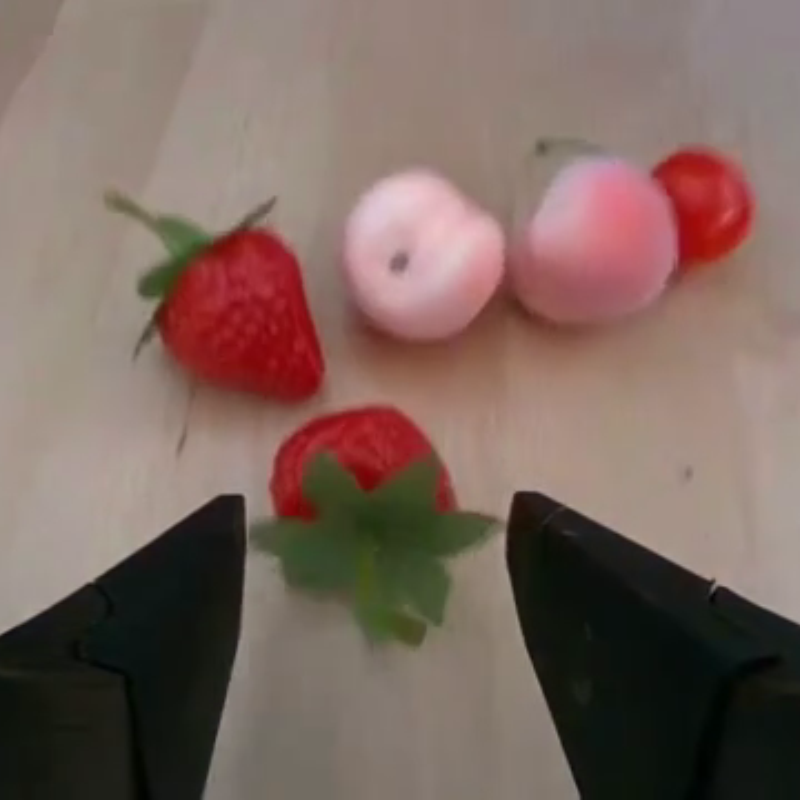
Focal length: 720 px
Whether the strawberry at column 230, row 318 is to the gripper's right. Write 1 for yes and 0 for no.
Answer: 0
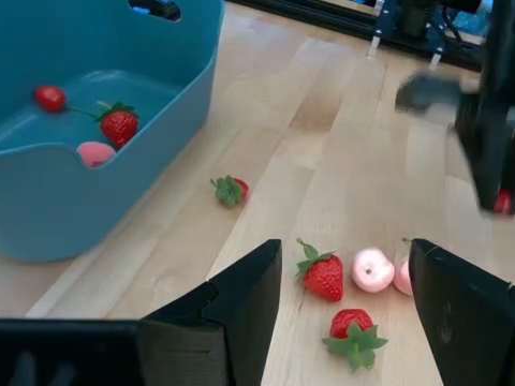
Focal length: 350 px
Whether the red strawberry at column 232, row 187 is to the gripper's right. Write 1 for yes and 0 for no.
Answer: 0
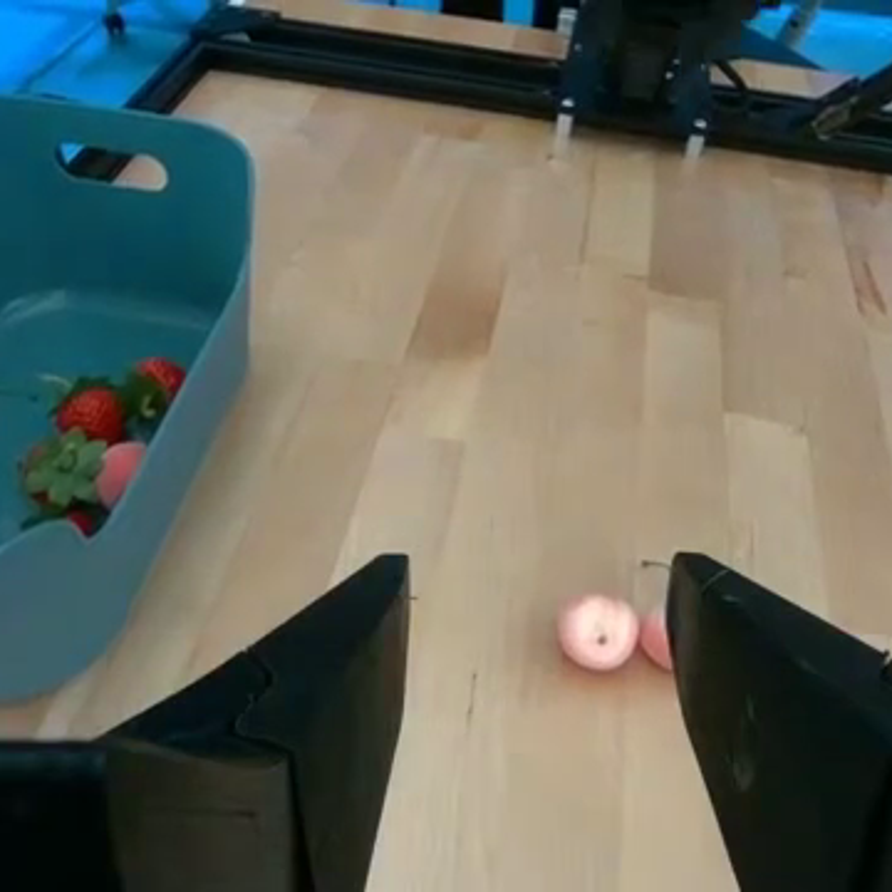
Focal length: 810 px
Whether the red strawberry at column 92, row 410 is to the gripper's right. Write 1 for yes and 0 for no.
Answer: 0
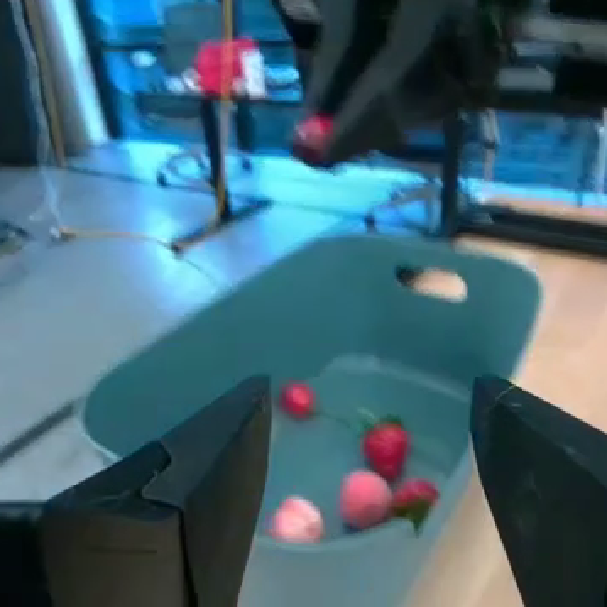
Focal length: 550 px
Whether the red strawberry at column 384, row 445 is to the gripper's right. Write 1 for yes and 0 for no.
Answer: 1
